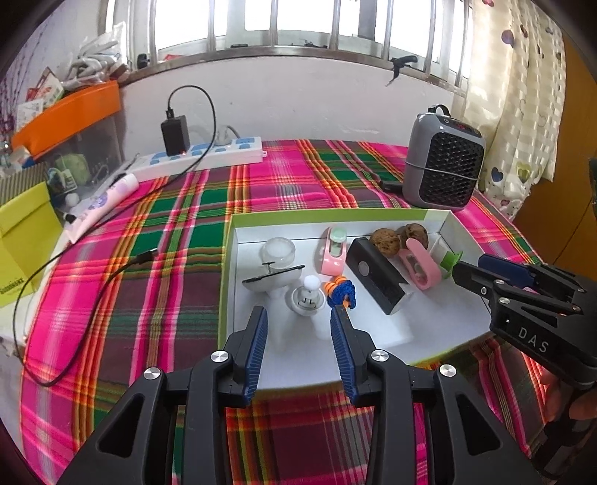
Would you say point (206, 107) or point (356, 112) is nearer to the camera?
point (206, 107)

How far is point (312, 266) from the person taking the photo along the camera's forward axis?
0.20 meters

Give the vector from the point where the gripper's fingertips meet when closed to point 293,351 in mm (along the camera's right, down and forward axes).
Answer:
(-3, 33, 17)

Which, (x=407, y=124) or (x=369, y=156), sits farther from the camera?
(x=407, y=124)

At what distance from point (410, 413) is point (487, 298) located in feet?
0.39

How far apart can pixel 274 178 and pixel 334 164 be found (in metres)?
0.12

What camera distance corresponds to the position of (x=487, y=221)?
0.934ft

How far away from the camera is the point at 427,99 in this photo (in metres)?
0.46

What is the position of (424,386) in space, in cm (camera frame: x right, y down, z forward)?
(4.5, 4.8, 6.3)

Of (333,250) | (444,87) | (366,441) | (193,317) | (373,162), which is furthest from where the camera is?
(444,87)

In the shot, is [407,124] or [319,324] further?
[407,124]

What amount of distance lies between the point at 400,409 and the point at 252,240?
0.19 m

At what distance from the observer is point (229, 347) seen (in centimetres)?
8.5

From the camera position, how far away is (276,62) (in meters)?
0.37

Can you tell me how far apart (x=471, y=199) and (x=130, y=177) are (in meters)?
0.59

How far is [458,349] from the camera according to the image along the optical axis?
0.12 meters

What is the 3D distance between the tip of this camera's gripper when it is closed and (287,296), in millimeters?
48

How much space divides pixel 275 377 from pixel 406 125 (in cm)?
66.0

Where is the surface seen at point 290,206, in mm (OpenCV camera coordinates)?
(-10, -55, 266)

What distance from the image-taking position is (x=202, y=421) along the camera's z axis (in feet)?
0.15

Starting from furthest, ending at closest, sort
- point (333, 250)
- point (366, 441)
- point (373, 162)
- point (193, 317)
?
point (373, 162) > point (333, 250) > point (193, 317) > point (366, 441)

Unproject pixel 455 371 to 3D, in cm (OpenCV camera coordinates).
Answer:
(5.8, 4.3, 6.1)

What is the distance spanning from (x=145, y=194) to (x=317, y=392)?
350mm

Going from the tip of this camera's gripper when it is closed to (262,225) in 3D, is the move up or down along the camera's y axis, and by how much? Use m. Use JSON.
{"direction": "up", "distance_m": 0.060}

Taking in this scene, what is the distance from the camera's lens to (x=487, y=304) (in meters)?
0.17

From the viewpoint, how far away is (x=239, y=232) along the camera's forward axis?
8.16 inches

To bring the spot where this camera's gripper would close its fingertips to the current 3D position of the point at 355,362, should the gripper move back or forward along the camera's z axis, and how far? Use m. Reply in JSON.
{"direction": "back", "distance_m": 0.055}
